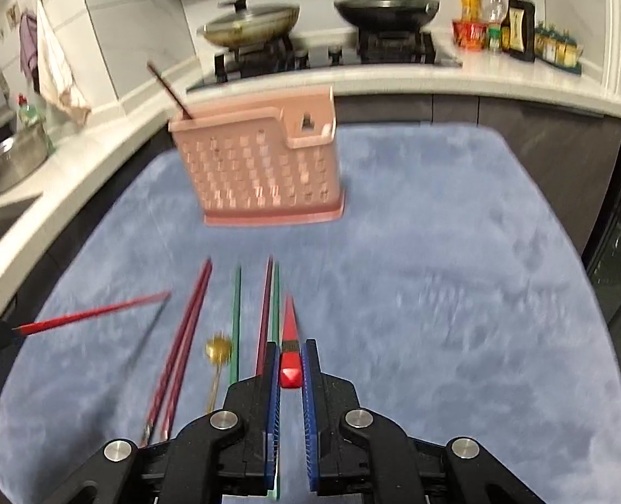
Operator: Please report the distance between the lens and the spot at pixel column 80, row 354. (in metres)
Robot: about 0.315 m
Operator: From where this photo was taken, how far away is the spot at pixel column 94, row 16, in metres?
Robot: about 0.622 m
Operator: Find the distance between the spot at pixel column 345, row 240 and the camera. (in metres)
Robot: about 0.388 m
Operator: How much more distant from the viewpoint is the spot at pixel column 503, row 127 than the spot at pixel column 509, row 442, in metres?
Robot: about 0.539 m
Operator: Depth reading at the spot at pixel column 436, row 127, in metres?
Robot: about 0.573 m
